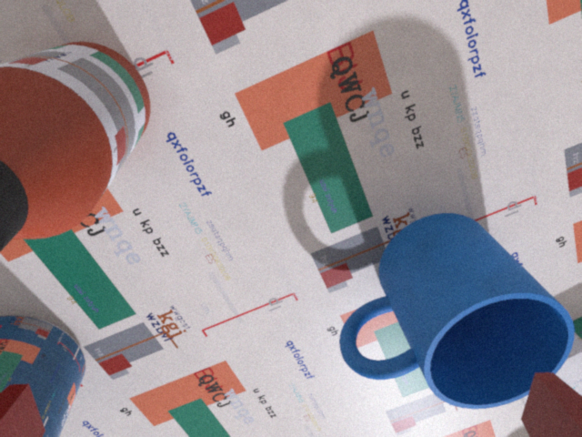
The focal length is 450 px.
> I need to know if pixel (428, 301) is closer than 400 millimeters to the camera. Answer in JSON.
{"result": true}
> what is distance between the mug at (446, 289) and pixel (410, 277)
(in millimetres) Answer in JSON.
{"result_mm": 27}
> If you measured straight from the bottle at (65, 135) to pixel (128, 253) with a ruler, what would you get? (in millimetres) Answer in JSON.
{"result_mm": 138}
> What distance separates pixel (268, 35) from pixel (361, 177)? (in millimetres) Answer in JSON.
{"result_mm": 91}
> Which is the far one, the bottle at (65, 135) or the mug at (446, 289)? Answer in JSON.
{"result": "mug"}
> Identify whichever of pixel (128, 253) and pixel (268, 35) lies farther from the camera. Answer in JSON.
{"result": "pixel (128, 253)"}
